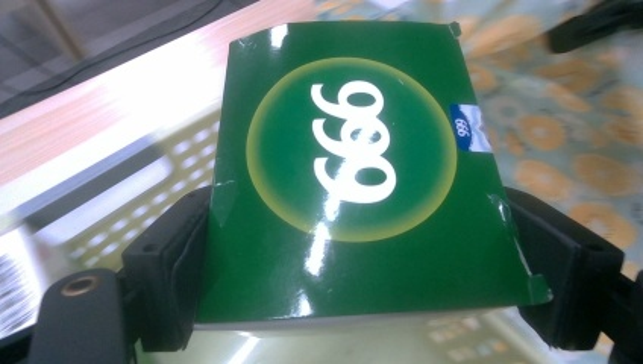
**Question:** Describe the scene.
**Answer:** A black gripper is around a glossy green box with a yellowish ring and white looping marks on top. Behind it are a pale yellow-green surface with rows of holes, a light wooden surface and a patterned cloth with orange shapes. The background is blurry.

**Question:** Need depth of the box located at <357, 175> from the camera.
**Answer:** Close to 76 millimetres.

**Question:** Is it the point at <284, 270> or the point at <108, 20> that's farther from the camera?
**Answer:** The point at <108, 20>, by depth.

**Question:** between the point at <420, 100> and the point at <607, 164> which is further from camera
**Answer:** Farther: the point at <607, 164>

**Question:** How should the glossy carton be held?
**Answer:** Grip its sides gently, without crushing it.

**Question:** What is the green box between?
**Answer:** The green box is between two black gripper fingers.

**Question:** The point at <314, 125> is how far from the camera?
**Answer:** The camera is 80 millimetres from the point at <314, 125>.

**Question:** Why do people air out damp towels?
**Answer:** To dry them and prevent musty smells.

